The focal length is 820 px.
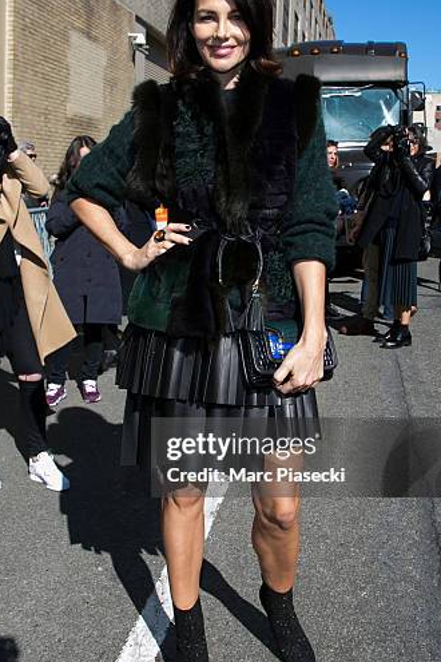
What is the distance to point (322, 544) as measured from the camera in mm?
3674

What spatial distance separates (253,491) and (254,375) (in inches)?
19.5

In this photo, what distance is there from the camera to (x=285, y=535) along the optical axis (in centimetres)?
252

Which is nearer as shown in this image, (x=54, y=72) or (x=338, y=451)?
(x=338, y=451)

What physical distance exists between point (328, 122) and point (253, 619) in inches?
444

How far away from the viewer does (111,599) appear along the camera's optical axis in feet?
10.4

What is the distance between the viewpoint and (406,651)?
281 centimetres

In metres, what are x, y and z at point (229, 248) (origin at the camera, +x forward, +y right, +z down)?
(2.24, 0.02, -0.23)

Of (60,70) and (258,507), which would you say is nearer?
(258,507)

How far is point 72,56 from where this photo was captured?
1347 centimetres

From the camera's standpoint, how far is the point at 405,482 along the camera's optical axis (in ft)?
14.6

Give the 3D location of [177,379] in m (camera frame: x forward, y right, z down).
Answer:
(2.31, -0.12, 0.14)

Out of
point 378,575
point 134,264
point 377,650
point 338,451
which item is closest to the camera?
point 134,264

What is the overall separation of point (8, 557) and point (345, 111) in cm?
1114

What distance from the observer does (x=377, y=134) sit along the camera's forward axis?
8278 mm

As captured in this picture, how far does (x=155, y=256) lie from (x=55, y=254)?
4.09m

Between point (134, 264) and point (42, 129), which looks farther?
point (42, 129)

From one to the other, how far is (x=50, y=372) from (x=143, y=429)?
3656 millimetres

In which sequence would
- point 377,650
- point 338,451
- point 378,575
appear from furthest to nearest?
point 338,451, point 378,575, point 377,650

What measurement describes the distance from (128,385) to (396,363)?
5348 millimetres

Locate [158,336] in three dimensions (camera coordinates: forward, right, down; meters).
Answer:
(2.35, -0.18, 0.02)

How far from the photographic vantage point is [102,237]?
2.39 meters

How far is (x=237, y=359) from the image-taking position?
7.55 feet
